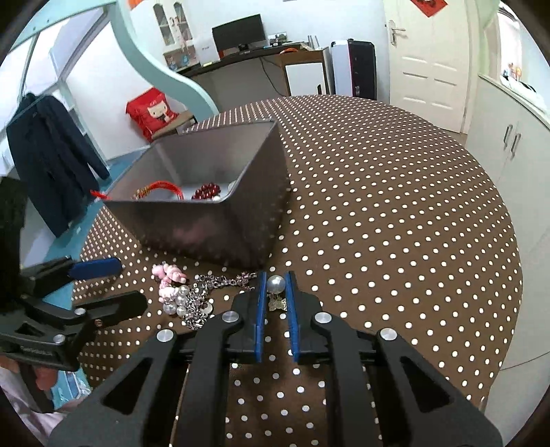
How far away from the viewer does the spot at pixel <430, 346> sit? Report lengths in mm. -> About 85 mm
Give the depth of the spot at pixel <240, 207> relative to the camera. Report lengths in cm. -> About 10.8 cm
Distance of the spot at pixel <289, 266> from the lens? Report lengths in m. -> About 0.145 m
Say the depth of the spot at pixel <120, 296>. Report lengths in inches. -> About 3.9 in
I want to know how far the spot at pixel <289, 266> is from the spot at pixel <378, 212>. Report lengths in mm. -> About 85 mm
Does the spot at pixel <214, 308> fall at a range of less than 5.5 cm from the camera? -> No
